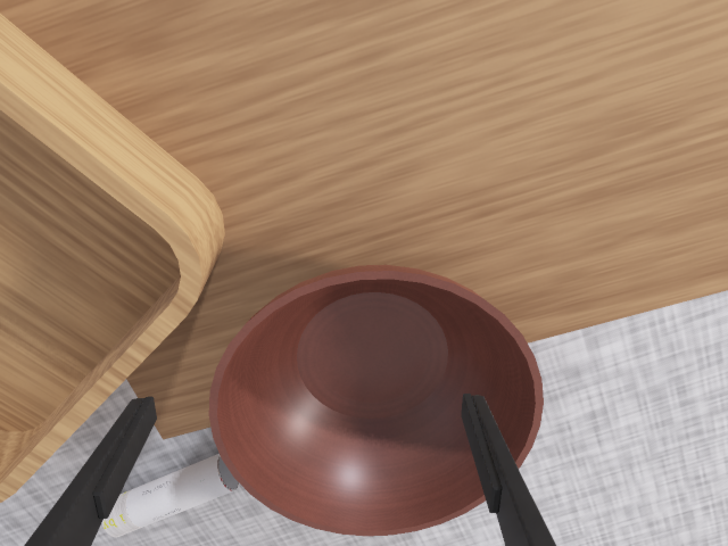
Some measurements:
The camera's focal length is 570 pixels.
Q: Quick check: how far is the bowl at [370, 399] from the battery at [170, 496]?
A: 10.2 cm
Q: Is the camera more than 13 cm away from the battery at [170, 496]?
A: Yep
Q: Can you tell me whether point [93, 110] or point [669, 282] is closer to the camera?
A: Point [93, 110]
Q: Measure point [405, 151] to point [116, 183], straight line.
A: 9.9 cm
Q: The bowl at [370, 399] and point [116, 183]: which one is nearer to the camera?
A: Point [116, 183]
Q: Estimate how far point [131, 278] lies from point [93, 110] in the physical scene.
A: 6.8 cm
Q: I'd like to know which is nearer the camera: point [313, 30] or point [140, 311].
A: Point [313, 30]
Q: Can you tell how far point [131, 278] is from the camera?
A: 22.7 cm
